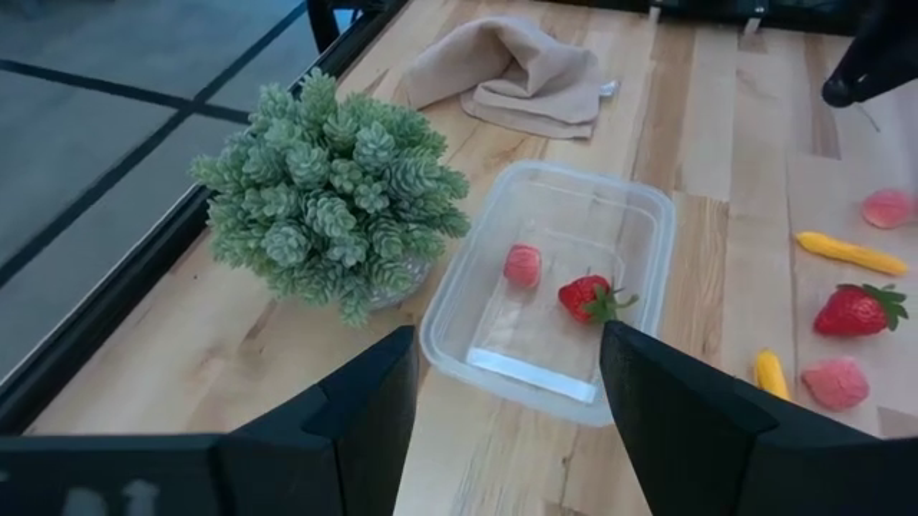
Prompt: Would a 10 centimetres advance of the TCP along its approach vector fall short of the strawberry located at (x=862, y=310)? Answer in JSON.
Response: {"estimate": true}

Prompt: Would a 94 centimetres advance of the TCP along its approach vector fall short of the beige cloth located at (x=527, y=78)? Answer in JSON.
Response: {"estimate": false}

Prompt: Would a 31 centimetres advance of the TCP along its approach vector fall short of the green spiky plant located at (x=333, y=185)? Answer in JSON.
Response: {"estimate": false}

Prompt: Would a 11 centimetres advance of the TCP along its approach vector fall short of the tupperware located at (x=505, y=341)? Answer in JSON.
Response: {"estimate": true}

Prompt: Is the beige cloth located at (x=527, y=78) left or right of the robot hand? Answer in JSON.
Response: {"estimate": "right"}

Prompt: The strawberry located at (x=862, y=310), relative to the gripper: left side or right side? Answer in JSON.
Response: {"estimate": "right"}

